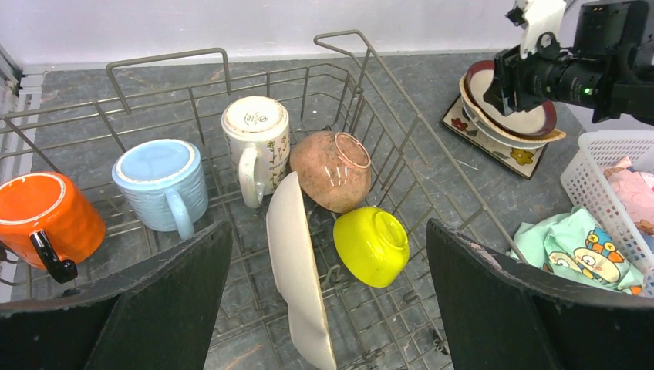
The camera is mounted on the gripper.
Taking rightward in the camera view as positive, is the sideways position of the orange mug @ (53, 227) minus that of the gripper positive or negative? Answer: Negative.
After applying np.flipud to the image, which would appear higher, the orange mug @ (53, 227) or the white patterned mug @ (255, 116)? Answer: The orange mug.
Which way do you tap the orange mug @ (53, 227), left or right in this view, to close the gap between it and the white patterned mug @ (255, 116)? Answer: Right.
